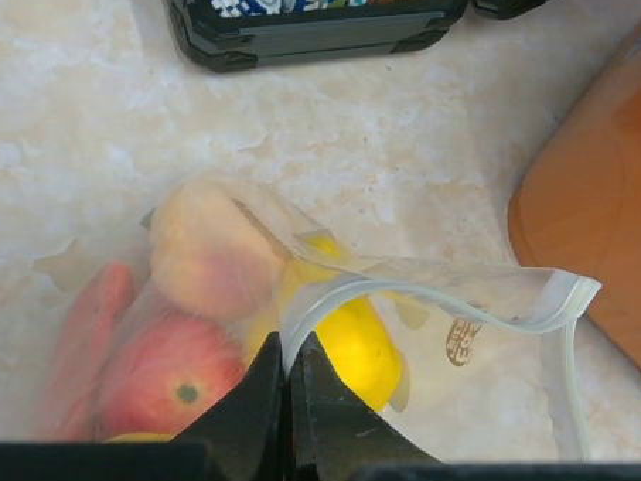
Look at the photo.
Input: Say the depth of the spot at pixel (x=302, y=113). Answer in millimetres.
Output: about 443mm
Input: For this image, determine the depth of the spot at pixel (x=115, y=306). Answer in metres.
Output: about 0.312m
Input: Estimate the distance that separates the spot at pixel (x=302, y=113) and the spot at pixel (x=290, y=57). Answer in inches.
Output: about 1.6in
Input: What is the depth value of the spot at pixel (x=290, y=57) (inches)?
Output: about 17.0in
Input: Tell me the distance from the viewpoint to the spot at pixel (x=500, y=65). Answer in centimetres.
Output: about 52.2cm
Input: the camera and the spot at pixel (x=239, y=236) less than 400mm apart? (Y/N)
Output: Y
